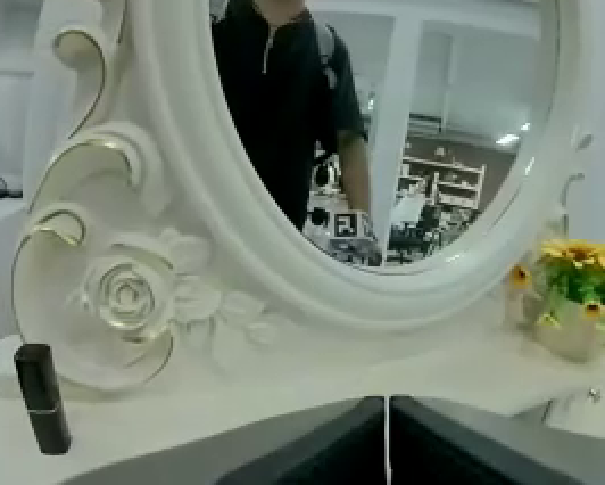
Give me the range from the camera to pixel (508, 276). 393 mm
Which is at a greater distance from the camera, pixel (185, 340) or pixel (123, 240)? pixel (185, 340)
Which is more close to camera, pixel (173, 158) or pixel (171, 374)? pixel (173, 158)
